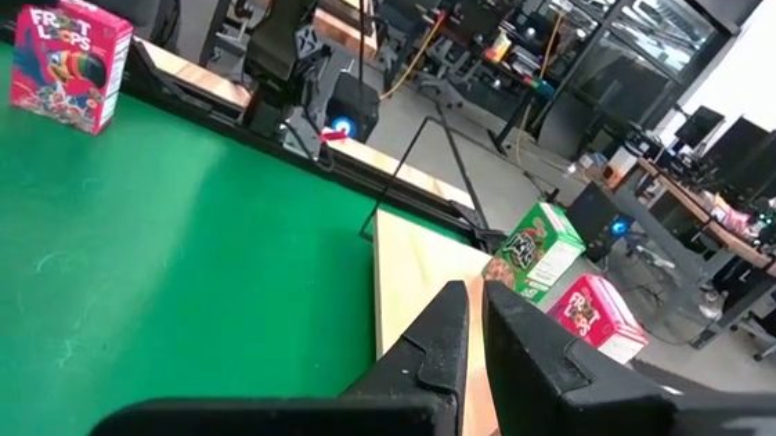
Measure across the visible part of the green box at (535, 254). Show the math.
Real size: about 7.6 cm
Edges: (511, 234), (560, 275)
Size in pixels = sqrt((560 - 511)^2 + (275 - 234)^2) = 64 px
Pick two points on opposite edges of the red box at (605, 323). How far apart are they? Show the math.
Real size: about 8.1 cm
Edges: (568, 288), (636, 352)
Size in pixels = sqrt((636 - 568)^2 + (352 - 288)^2) = 93 px
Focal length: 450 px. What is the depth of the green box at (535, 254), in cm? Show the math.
Distance = focal length * real size / size in pixels = 450 * 7.6 / 64 = 53.4 cm
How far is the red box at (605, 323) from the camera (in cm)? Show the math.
Distance = focal length * real size / size in pixels = 450 * 8.1 / 93 = 39.2 cm
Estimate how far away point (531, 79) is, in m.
4.436
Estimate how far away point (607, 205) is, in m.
3.455
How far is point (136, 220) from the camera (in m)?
0.405
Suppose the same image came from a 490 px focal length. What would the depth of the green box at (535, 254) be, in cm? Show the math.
Distance = focal length * real size / size in pixels = 490 * 7.6 / 64 = 58.2 cm
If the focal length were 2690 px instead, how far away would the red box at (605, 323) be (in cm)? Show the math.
Distance = focal length * real size / size in pixels = 2690 * 8.1 / 93 = 234.3 cm
